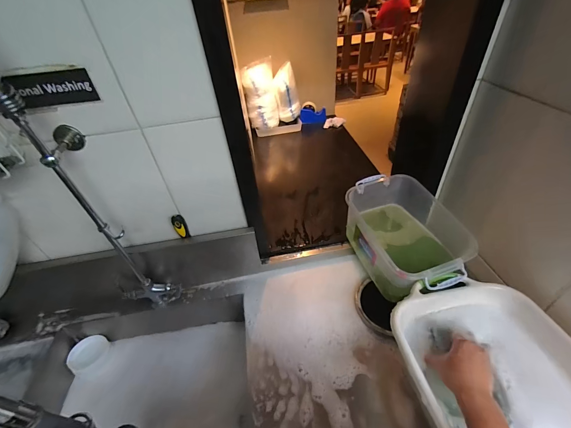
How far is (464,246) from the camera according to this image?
718 millimetres

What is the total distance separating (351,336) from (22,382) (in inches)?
35.83

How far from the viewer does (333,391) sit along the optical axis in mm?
648

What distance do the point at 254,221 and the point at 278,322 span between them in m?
0.304

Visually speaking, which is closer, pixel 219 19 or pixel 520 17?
pixel 219 19

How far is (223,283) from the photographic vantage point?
0.921 meters

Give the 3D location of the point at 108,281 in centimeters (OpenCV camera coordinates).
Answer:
(-63.1, 24.1, 97.4)

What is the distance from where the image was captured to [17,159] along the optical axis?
0.591 meters

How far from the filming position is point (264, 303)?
0.842 meters

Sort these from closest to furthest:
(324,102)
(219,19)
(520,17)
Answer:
(219,19) → (520,17) → (324,102)

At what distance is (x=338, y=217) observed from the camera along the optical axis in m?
1.046

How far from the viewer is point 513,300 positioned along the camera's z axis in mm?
597

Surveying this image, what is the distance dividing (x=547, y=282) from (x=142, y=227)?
39.10 inches

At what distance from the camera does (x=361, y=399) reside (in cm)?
63.2

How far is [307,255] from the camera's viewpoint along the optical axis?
3.091 ft

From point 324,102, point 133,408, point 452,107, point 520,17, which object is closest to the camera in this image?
point 520,17

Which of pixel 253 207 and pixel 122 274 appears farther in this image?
pixel 122 274

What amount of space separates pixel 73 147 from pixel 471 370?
90.0cm

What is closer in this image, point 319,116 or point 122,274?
point 122,274

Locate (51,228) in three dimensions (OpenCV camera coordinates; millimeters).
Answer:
(-655, 42, 764)

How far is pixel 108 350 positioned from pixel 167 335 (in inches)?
7.35

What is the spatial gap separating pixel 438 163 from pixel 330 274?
18.40 inches

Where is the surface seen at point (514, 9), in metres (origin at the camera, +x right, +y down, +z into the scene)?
(0.462, -0.412, 0.550)
